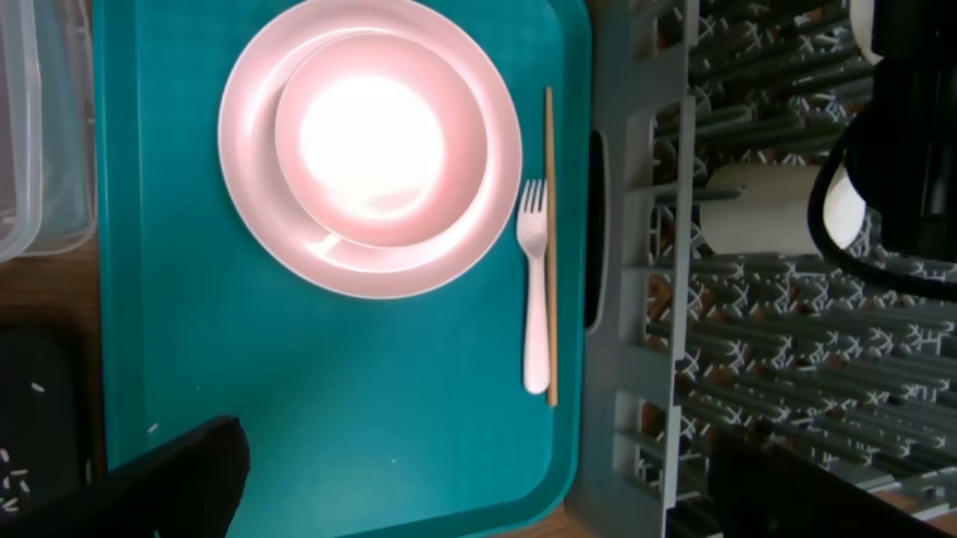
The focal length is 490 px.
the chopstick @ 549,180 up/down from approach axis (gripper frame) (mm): down 27
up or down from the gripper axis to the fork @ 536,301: down
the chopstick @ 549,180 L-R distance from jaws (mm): right 52
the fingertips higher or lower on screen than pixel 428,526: higher
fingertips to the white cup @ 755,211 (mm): 327
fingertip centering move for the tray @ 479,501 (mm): right 0 / down 245
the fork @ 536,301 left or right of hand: right
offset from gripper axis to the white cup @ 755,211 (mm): right 197 / down 41
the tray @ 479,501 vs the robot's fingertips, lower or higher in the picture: lower
